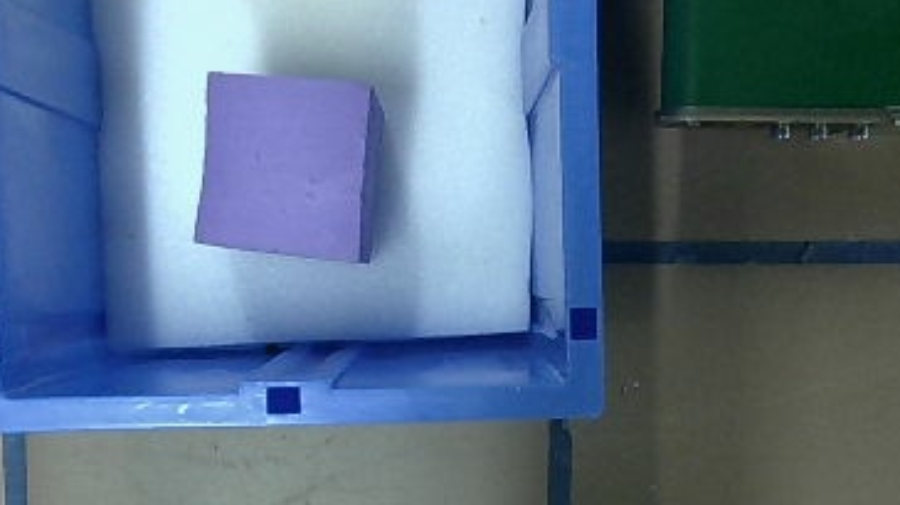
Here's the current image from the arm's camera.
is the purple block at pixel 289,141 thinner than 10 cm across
yes
